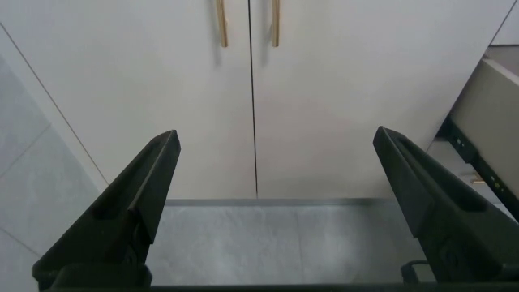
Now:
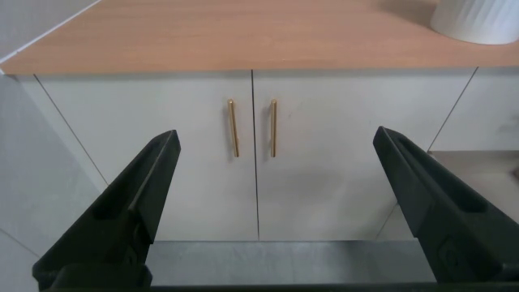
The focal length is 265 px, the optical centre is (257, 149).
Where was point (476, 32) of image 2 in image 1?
out of view
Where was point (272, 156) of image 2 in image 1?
[275, 47]
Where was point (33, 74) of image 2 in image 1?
out of view
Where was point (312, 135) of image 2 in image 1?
[330, 9]
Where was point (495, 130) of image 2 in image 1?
out of view
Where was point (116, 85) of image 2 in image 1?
out of view
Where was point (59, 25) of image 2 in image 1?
out of view
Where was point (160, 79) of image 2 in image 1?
out of view
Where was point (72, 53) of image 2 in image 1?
out of view
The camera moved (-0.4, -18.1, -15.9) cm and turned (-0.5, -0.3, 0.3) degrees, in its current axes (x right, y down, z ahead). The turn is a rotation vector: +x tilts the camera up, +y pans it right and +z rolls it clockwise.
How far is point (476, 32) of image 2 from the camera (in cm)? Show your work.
Same point in image 1: out of view, so can't triangulate
Estimated depth ≈ 45.7 cm
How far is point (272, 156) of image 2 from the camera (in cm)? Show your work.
Same point in image 1: (275, 47)
Lens distortion: small
Corrected for the turn = (275, 47) rotated by (0.5, 0.3, -0.3) degrees = (276, 44)
Disparity in y = 44 − 156 = -112 px
Pixels from centre = 44 − 149 = -105 px
Depth = (focal length × move down − pixels from centre × move ahead) ÷ disparity = (265 × (-18.1) − (-105) × (-15.9)) ÷ (-112) = (-4796.5 − 1669.5) ÷ (-112) = -6466 ÷ (-112) = 57.7 cm
